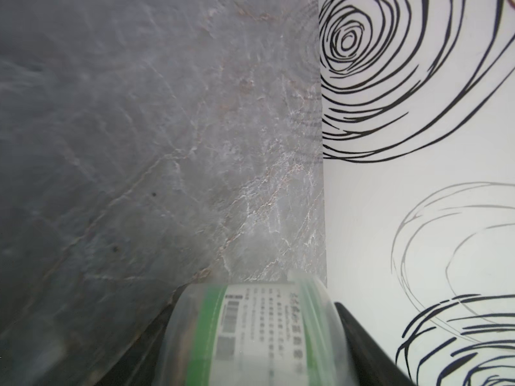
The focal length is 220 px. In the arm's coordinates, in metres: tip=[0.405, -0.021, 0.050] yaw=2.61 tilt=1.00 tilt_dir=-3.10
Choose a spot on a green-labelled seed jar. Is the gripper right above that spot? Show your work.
Green-labelled seed jar: at (251, 337)
Going straight down, the gripper lands at: (194, 289)
Offset right in the image ≈ -0.023 m (as if seen from straight overhead; perspective puts the point's pixel right of the landing spot)
Offset up in the image ≈ 0.008 m (as if seen from straight overhead; perspective puts the point's pixel below the landing spot)
Image right, in the arm's axes = (cos(yaw), sin(yaw)) = (cos(2.61), sin(2.61)) = (-0.862, 0.507)
Image up, in the arm's axes = (-sin(yaw), cos(yaw)) = (-0.507, -0.862)
Move = offset right · image right + offset up · image up = -0.023 · (-0.862, 0.507) + 0.008 · (-0.507, -0.862) = (0.016, -0.019) m
New position = tip + move = (0.405, -0.021) + (0.016, -0.019) = (0.421, -0.040) m
Distance to move = √(0.016² + (-0.019)²) = 0.025 m
Lined up (within 0.02 m)? 0.025 ≥ 0.02, so no
